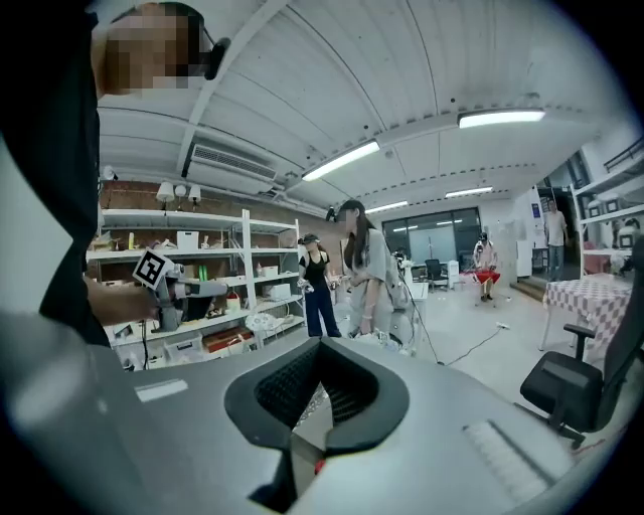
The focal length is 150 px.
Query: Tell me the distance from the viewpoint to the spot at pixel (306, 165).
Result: 2.407m
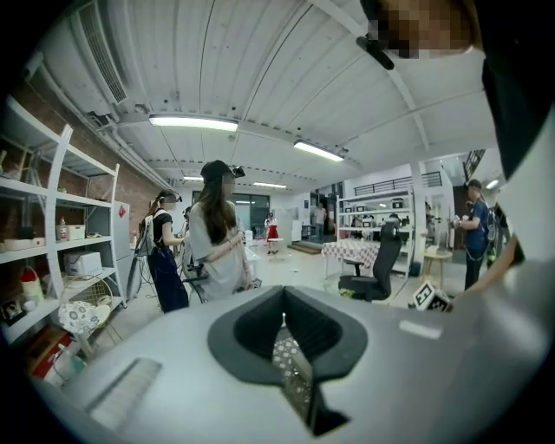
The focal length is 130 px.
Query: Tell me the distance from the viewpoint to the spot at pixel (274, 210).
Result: 4.882m
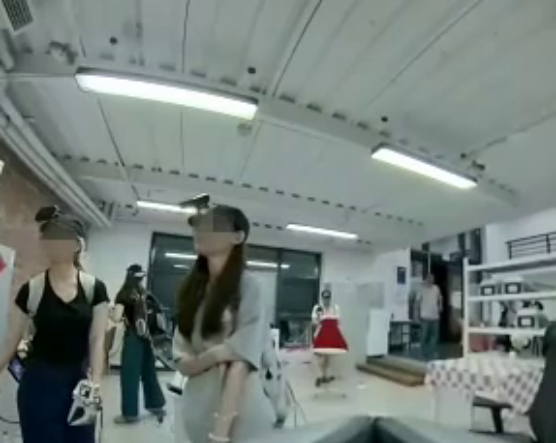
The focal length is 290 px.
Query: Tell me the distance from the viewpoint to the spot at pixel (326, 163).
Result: 3.354m
